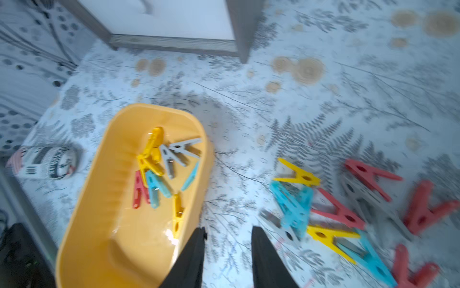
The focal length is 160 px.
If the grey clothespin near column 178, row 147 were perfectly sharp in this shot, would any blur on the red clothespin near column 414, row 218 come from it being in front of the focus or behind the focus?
in front of the focus
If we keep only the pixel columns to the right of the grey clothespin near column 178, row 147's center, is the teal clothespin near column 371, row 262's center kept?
yes
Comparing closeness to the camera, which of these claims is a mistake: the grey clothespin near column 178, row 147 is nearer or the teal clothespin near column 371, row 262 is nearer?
the grey clothespin is nearer
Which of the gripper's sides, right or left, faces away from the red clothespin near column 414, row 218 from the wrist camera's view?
left
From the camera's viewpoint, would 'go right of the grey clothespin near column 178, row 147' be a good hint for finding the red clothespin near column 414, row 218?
yes
